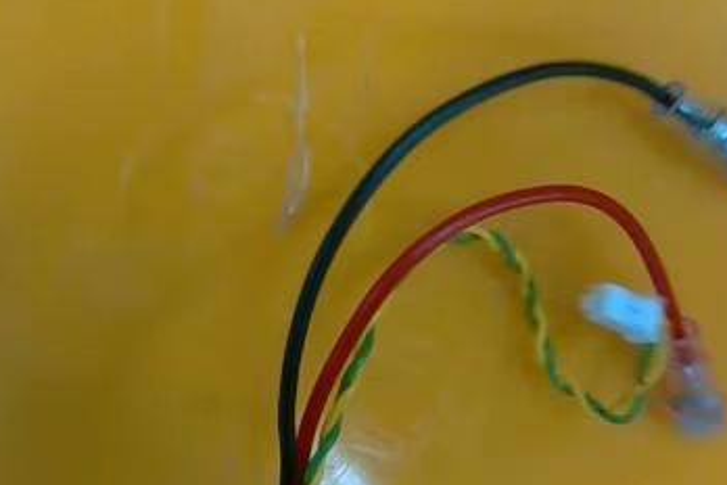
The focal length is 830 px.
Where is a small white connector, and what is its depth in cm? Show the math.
Location: (640, 320)
Opposite edges: (587, 292), (662, 329)
Size in pixels = sqrt((662 - 587)^2 + (329 - 292)^2) = 84 px
Actual size ≈ 1.2 cm
Depth = focal length * actual size / size in pixels = 830 * 1.2 / 84 = 11.9 cm
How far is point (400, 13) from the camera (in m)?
0.101
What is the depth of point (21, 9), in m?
0.097
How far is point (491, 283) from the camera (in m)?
0.114
